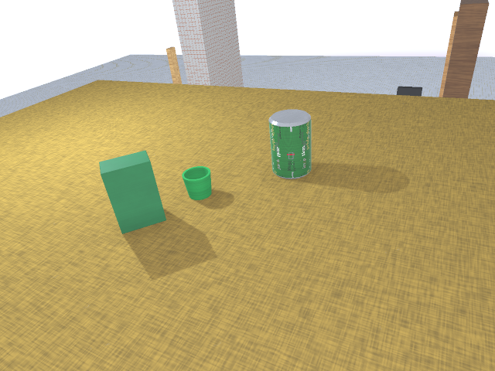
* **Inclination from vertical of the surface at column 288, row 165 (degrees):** 0°
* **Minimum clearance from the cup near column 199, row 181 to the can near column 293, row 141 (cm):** 11.8 cm
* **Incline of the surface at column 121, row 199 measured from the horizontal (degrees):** 90°
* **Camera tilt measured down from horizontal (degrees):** 31°
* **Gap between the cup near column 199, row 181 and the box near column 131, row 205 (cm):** 4.7 cm
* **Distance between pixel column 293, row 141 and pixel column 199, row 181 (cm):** 17.4 cm
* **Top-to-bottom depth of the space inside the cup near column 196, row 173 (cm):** 3.7 cm
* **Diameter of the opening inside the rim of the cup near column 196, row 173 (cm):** 4.3 cm
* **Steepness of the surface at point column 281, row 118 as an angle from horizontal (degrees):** 1°
